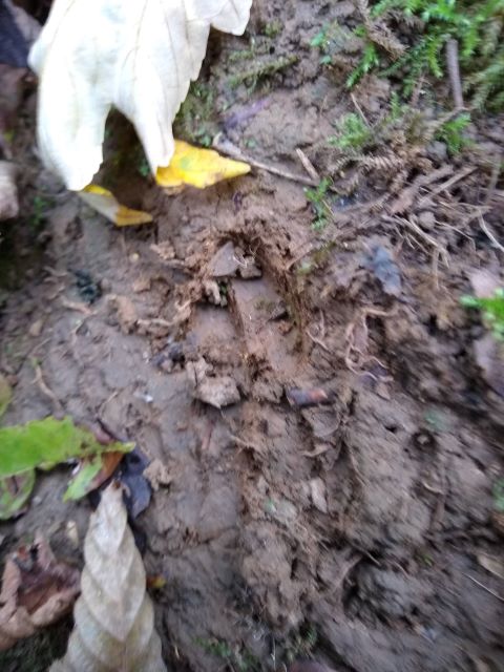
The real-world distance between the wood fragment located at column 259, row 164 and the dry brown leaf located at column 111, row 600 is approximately 194 mm.
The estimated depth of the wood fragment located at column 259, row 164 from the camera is 333 mm.
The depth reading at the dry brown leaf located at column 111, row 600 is 286 mm.
